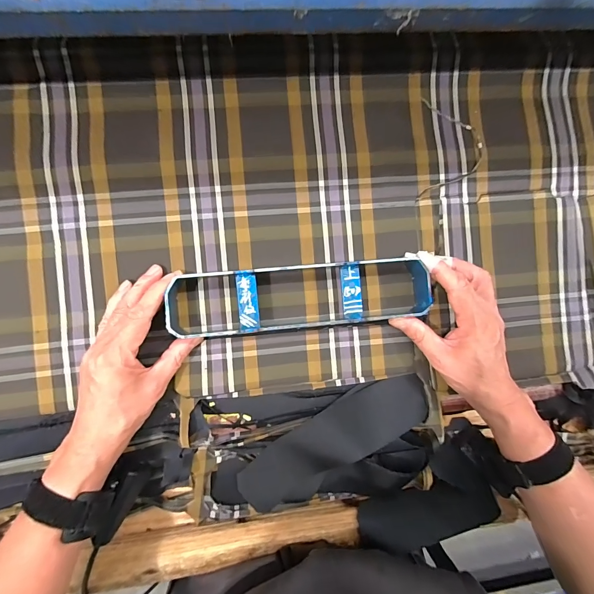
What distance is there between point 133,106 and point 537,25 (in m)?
0.388

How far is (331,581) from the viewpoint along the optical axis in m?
0.238

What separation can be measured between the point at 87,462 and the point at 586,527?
424 millimetres

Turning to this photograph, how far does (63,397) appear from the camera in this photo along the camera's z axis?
0.321m

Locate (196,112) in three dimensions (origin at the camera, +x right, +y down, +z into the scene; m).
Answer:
(-0.105, -0.193, 0.338)

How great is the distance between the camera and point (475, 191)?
364mm

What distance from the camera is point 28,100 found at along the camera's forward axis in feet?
1.056

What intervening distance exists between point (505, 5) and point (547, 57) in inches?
6.18

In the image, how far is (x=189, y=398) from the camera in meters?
0.327

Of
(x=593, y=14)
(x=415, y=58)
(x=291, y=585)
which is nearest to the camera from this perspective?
(x=291, y=585)

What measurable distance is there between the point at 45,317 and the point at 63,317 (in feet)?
0.056

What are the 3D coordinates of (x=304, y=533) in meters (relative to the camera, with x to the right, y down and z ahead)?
(0.008, 0.254, 0.347)

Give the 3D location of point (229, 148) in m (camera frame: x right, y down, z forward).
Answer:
(-0.070, -0.155, 0.337)

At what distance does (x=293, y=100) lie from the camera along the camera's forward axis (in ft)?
1.141

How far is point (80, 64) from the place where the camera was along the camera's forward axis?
0.323 m

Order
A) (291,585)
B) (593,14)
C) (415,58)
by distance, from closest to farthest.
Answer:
1. (291,585)
2. (593,14)
3. (415,58)

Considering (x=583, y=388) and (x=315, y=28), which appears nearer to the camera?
(x=315, y=28)

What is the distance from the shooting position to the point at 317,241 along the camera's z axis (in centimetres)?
34.9

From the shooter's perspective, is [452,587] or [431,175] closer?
[452,587]

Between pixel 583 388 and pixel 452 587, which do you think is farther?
pixel 583 388

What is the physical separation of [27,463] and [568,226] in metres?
0.629

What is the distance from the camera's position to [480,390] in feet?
1.016

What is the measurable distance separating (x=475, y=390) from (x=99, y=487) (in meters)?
0.354
